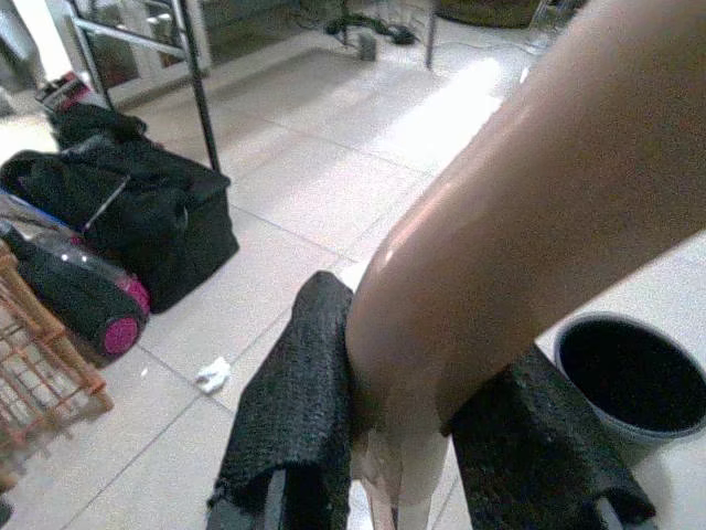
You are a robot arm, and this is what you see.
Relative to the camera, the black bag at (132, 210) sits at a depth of 0.912 m.
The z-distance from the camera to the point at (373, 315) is 0.062 m.
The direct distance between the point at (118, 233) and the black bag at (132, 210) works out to 0.056 m.
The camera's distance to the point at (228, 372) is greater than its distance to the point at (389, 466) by 0.861 m.
